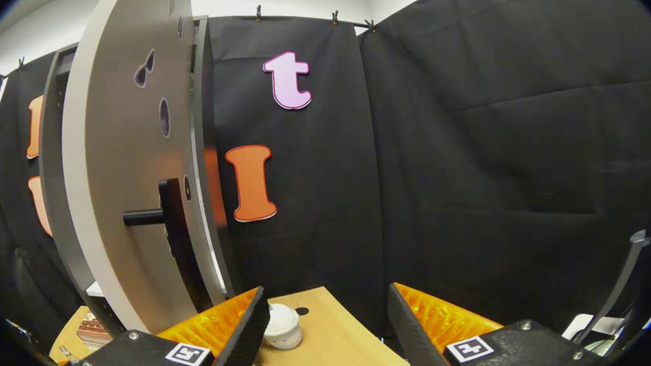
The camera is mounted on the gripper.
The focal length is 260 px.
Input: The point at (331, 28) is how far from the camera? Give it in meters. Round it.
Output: 1.15 meters
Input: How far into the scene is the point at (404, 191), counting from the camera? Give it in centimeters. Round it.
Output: 113 centimeters
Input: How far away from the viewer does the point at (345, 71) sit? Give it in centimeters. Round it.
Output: 118 centimeters
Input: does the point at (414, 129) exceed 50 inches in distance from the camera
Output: No
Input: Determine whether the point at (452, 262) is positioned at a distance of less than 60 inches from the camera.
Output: Yes
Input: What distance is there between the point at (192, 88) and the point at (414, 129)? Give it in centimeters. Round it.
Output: 88 centimeters
